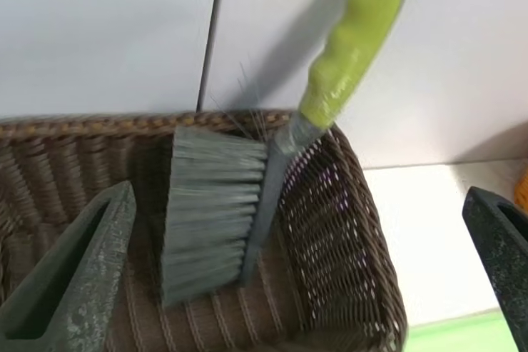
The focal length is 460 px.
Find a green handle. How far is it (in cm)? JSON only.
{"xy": [339, 66], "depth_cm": 22.2}
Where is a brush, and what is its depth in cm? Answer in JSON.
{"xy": [229, 169], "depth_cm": 28.1}
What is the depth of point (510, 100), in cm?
41.7
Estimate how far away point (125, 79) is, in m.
0.29
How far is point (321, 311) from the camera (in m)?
0.37
